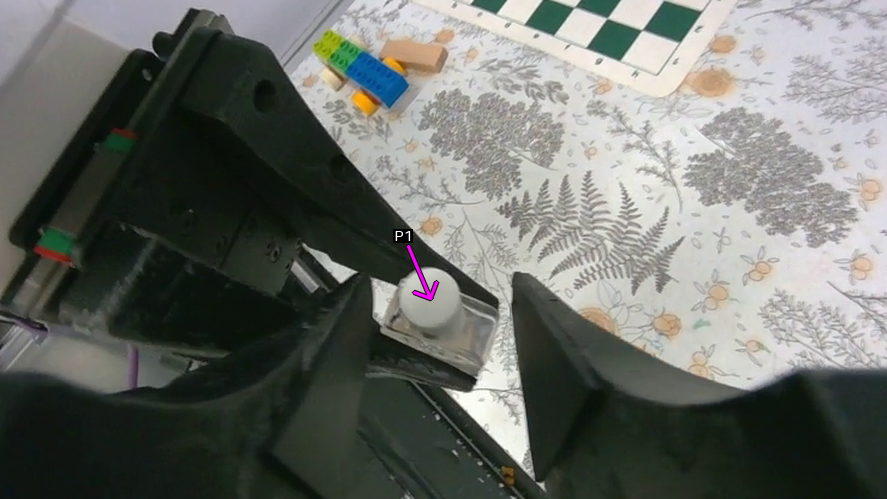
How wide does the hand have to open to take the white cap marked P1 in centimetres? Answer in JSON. {"estimate_cm": 1.5}
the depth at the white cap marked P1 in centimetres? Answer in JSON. {"estimate_cm": 13.0}
